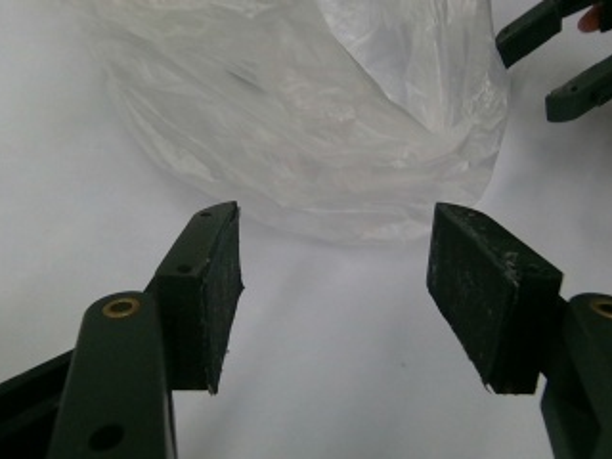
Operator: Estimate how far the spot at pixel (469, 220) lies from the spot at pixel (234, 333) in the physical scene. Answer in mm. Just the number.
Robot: 111
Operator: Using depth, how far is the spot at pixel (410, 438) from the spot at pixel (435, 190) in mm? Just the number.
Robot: 117
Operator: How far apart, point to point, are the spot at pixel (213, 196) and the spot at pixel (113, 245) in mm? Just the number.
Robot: 49
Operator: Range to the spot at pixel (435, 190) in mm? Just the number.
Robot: 214
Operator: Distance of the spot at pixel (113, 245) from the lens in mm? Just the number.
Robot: 174
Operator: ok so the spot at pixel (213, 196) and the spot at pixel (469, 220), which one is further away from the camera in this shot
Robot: spot at pixel (213, 196)
